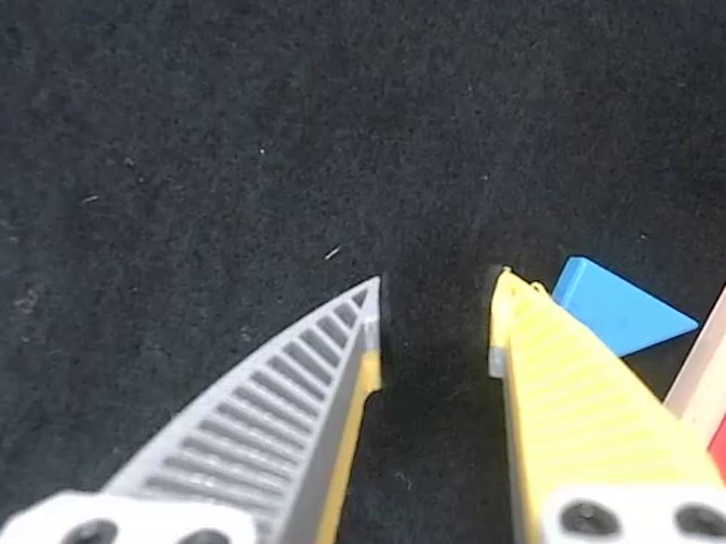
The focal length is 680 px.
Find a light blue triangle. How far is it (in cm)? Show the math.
Position in the image: (618, 310)
Endpoints: (558, 279), (664, 342)
Span in pixels = sqrt((664 - 558)^2 + (342 - 279)^2) = 123 px
Physical span ≈ 2.9 cm
Distance from the camera = focal length * physical span / span in pixels = 680 * 2.9 / 123 = 16.0 cm
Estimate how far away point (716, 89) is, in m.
0.172
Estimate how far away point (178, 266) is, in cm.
14.6
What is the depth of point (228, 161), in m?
0.150
